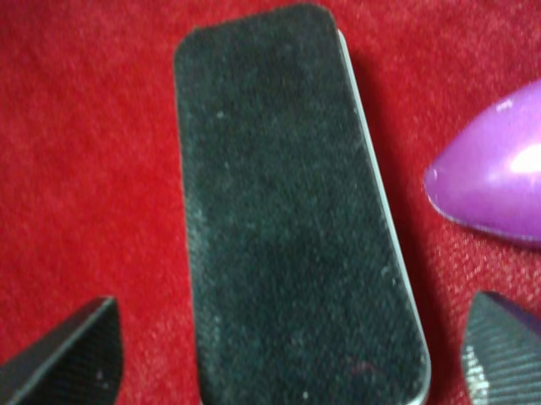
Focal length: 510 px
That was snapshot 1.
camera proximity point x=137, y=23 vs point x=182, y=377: Point x=182, y=377.
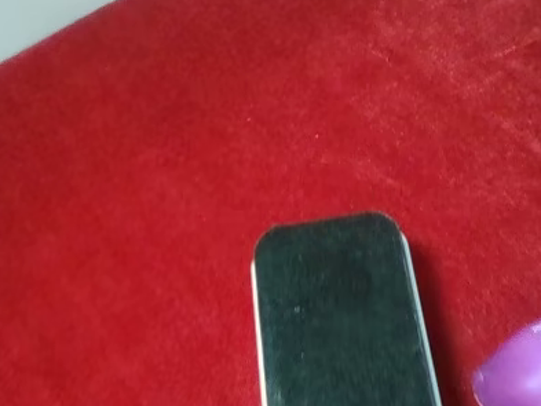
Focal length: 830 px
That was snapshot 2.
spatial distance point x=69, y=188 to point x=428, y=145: 182 mm.
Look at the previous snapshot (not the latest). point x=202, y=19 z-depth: 268 mm.
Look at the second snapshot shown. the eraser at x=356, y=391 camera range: 300 mm.
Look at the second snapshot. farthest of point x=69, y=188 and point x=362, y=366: Point x=69, y=188.
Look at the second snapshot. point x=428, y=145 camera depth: 410 mm.
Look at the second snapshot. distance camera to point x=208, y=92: 462 mm.
